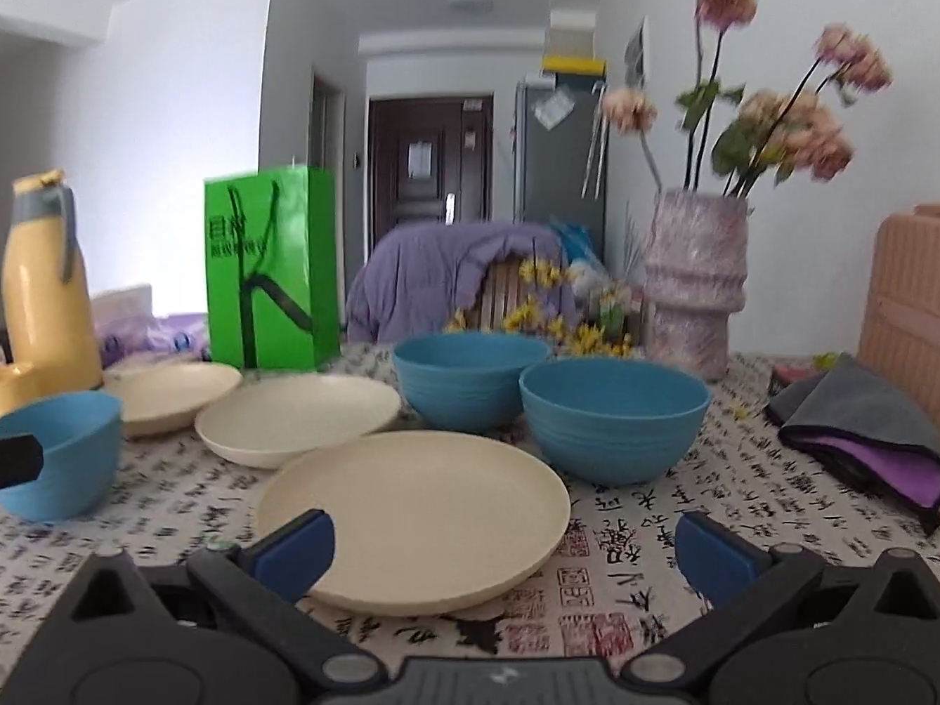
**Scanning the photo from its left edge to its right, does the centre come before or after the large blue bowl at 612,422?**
Before.

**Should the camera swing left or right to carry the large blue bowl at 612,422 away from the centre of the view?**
Left.

